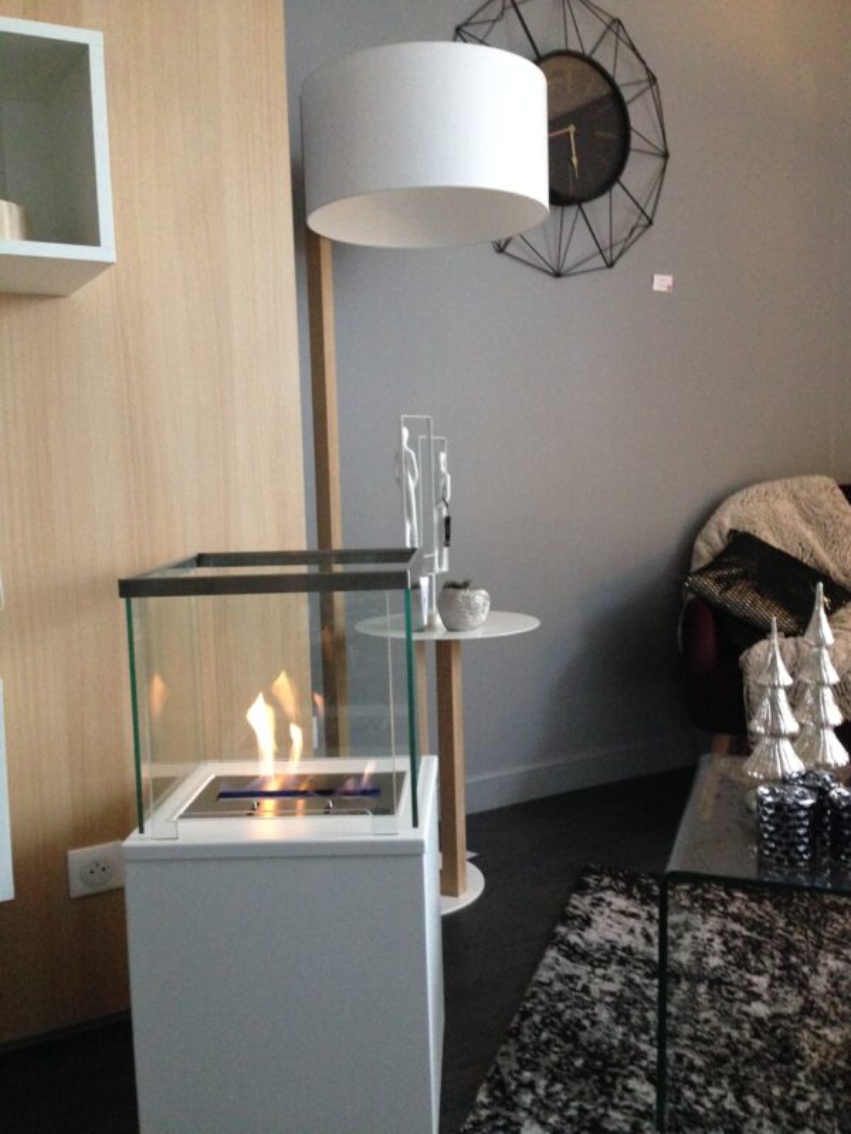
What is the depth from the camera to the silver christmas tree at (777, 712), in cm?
172.1
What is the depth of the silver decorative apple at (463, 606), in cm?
239.7
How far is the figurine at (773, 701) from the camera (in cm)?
172.1
